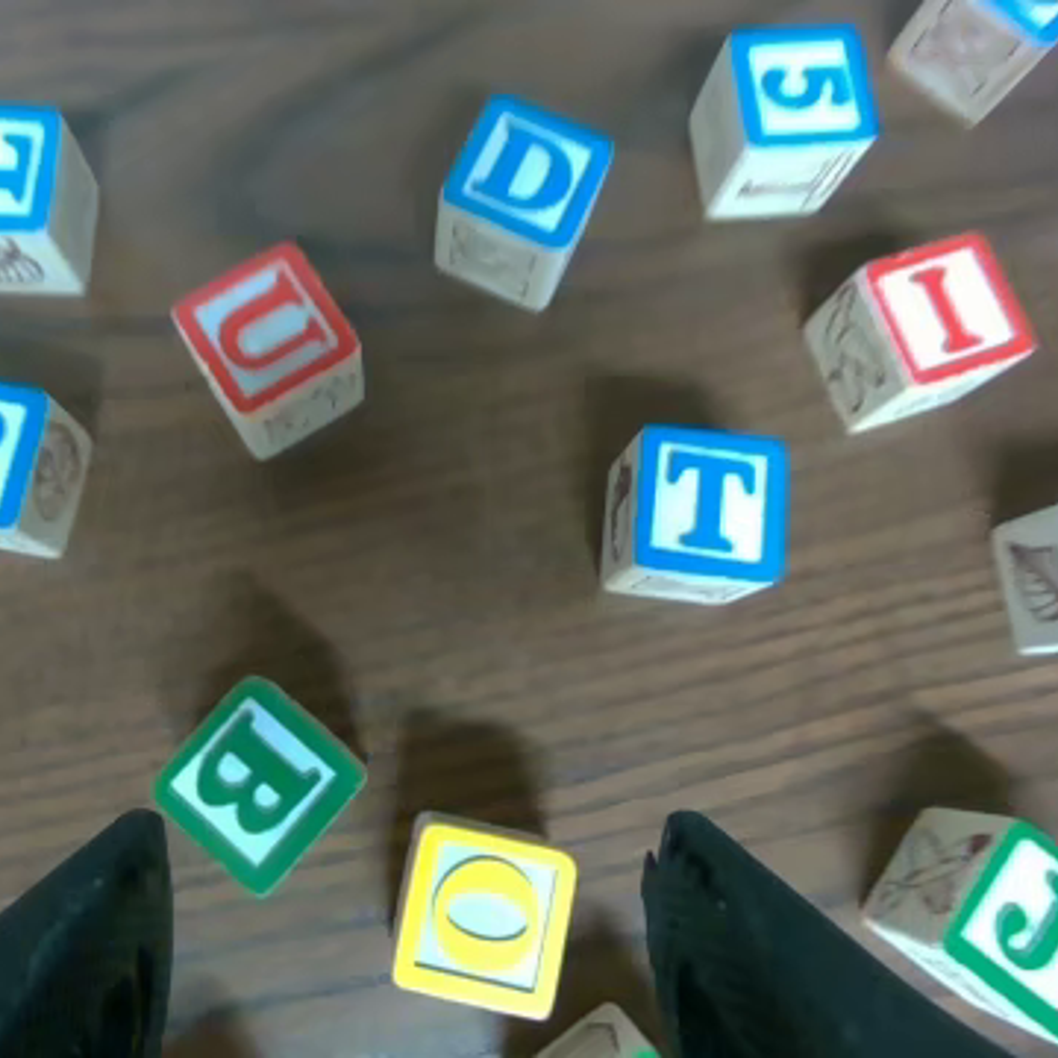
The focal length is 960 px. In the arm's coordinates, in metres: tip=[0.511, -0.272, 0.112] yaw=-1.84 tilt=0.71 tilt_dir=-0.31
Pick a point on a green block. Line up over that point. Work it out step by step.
Green block: pixel (263, 777)
Going straight down, the gripper lands at: (376, 818)
Offset right in the image ≈ -0.022 m
Offset up in the image ≈ 0.008 m
Image right, in the arm's axes = (cos(yaw), sin(yaw)) = (cos(-1.84), sin(-1.84)) = (-0.266, -0.964)
Image up, in the arm's axes = (-sin(yaw), cos(yaw)) = (0.964, -0.266)
Move = offset right · image right + offset up · image up = -0.022 · (-0.266, -0.964) + 0.008 · (0.964, -0.266) = (0.014, 0.019) m
Target = tip + move = (0.511, -0.272) + (0.014, 0.019) = (0.525, -0.253) m
Length of the move = √(0.014² + 0.019²) = 0.024 m
Lined up to begin with (within 0.02 m)? 0.024 ≥ 0.02, so no
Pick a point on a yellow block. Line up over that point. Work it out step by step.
Yellow block: pixel (486, 912)
Going straight down, the gripper lands at: (376, 818)
Offset right in the image ≈ 0.020 m
Offset up in the image ≈ -0.015 m
Image right, in the arm's axes = (cos(yaw), sin(yaw)) = (cos(-1.84), sin(-1.84)) = (-0.266, -0.964)
Image up, in the arm's axes = (-sin(yaw), cos(yaw)) = (0.964, -0.266)
Move = offset right · image right + offset up · image up = 0.020 · (-0.266, -0.964) + (-0.015) · (0.964, -0.266) = (-0.020, -0.015) m
Target = tip + move = (0.511, -0.272) + (-0.020, -0.015) = (0.491, -0.287) m
Length of the move = √((-0.020)² + (-0.015)²) = 0.025 m
Lined up to begin with (within 0.02 m)? 0.025 ≥ 0.02, so no
